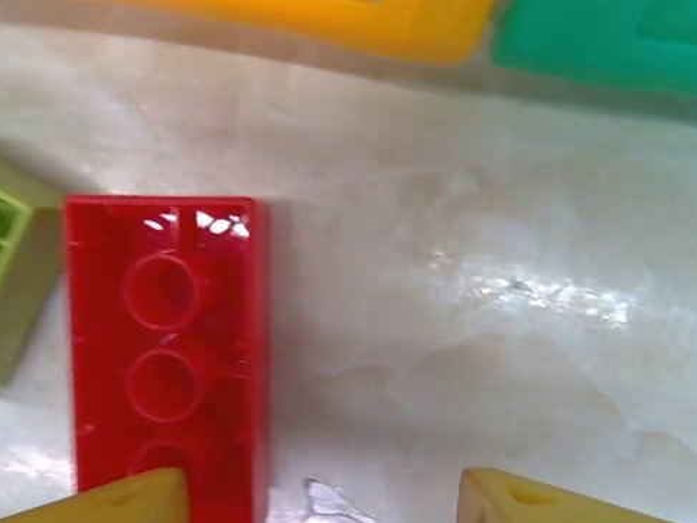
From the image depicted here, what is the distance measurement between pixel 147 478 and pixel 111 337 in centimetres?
2.6

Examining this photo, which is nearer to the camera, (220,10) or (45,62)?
(220,10)

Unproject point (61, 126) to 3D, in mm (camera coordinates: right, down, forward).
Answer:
(-58, -27, 112)

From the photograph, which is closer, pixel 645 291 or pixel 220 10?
pixel 220 10

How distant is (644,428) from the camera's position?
0.117 metres

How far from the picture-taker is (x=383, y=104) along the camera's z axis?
0.112m

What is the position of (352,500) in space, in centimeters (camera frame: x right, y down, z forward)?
(0.1, 5.1, 11.8)

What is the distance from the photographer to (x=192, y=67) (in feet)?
0.365

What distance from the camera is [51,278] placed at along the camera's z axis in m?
0.110

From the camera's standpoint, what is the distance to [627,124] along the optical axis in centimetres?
11.2

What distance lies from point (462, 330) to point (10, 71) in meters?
0.105

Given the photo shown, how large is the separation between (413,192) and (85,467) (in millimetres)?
78

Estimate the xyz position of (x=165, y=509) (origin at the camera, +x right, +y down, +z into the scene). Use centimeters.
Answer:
(-2.6, 3.5, 7.8)

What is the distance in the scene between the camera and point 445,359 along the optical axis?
11.6cm

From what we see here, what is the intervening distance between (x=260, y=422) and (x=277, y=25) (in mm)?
67

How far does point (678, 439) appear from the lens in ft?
0.383

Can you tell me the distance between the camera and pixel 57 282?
4.51 inches

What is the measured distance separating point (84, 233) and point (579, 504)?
0.278 ft

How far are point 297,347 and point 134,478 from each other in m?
0.043

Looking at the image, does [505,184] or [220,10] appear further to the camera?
[505,184]

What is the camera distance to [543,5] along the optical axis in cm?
7.2
